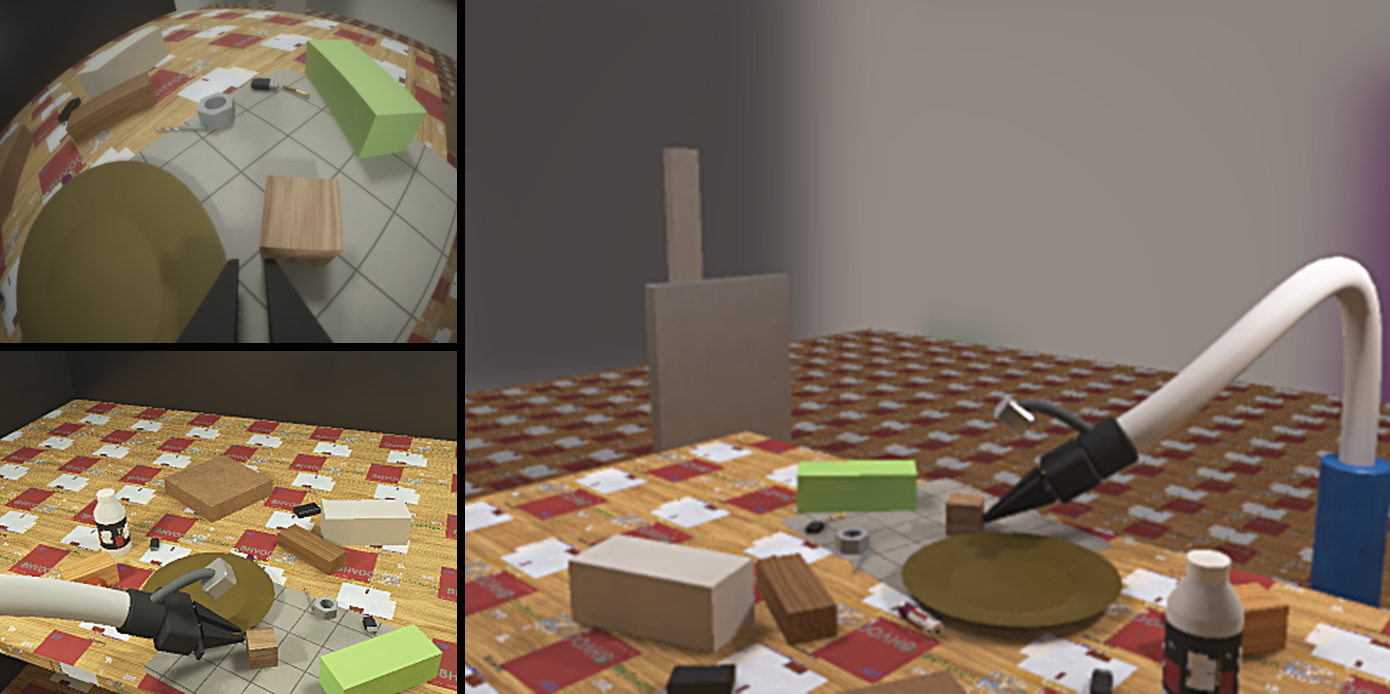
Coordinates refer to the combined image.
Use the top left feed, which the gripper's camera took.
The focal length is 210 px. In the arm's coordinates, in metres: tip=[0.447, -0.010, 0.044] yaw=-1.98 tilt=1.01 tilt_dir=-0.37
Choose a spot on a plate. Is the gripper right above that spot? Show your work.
Plate: at (116, 258)
Going straight down, the gripper lands at: (254, 269)
Error right in the image ≈ -0.095 m
Error up in the image ≈ 0.000 m
Image right, in the arm's axes = (cos(yaw), sin(yaw)) = (cos(-1.98), sin(-1.98)) = (-0.398, -0.917)
Image up, in the arm's axes = (-sin(yaw), cos(yaw)) = (0.917, -0.398)
Move = error right × image right + error up × image up = -0.095 × (-0.398, -0.917) + 0.000 × (0.917, -0.398) = (0.038, 0.087) m
Goal = tip + move = (0.447, -0.010) + (0.038, 0.087) = (0.485, 0.077) m
Distance to move = √(0.038² + 0.087²) = 0.095 m
Lined up (within 0.02 m)? 0.095 ≥ 0.02, so no
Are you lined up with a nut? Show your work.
Nut: at (217, 115)
Going straight down, the gripper lands at: (254, 269)
Error right in the image ≈ -0.028 m
Error up in the image ≈ 0.122 m
Image right, in the arm's axes = (cos(yaw), sin(yaw)) = (cos(-1.98), sin(-1.98)) = (-0.398, -0.917)
Image up, in the arm's axes = (-sin(yaw), cos(yaw)) = (0.917, -0.398)
Move = error right × image right + error up × image up = -0.028 × (-0.398, -0.917) + 0.122 × (0.917, -0.398) = (0.123, -0.023) m
Goal = tip + move = (0.447, -0.010) + (0.123, -0.023) = (0.570, -0.033) m
Distance to move = √(0.123² + (-0.023)²) = 0.125 m
Lined up (within 0.02 m)? 0.125 ≥ 0.02, so no
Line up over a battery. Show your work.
Battery: at (58, 187)
Going straight down, the gripper lands at: (254, 269)
Error right in the image ≈ -0.193 m
Error up in the image ≈ 0.058 m
Image right, in the arm's axes = (cos(yaw), sin(yaw)) = (cos(-1.98), sin(-1.98)) = (-0.398, -0.917)
Image up, in the arm's axes = (-sin(yaw), cos(yaw)) = (0.917, -0.398)
Move = error right × image right + error up × image up = -0.193 × (-0.398, -0.917) + 0.058 × (0.917, -0.398) = (0.130, 0.154) m
Goal = tip + move = (0.447, -0.010) + (0.130, 0.154) = (0.577, 0.144) m
Distance to move = √(0.130² + 0.154²) = 0.202 m
Lined up before moving (within 0.02 m)? 0.202 ≥ 0.02, so no
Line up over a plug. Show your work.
Plug: at (263, 84)
Going straight down, the gripper lands at: (254, 269)
Error right in the image ≈ 0.016 m
Error up in the image ≈ 0.179 m
Image right, in the arm's axes = (cos(yaw), sin(yaw)) = (cos(-1.98), sin(-1.98)) = (-0.398, -0.917)
Image up, in the arm's axes = (-sin(yaw), cos(yaw)) = (0.917, -0.398)
Move = error right × image right + error up × image up = 0.016 × (-0.398, -0.917) + 0.179 × (0.917, -0.398) = (0.158, -0.086) m
Goal = tip + move = (0.447, -0.010) + (0.158, -0.086) = (0.605, -0.096) m
Distance to move = √(0.158² + (-0.086)²) = 0.180 m
Lined up before moving (within 0.02 m)? 0.180 ≥ 0.02, so no
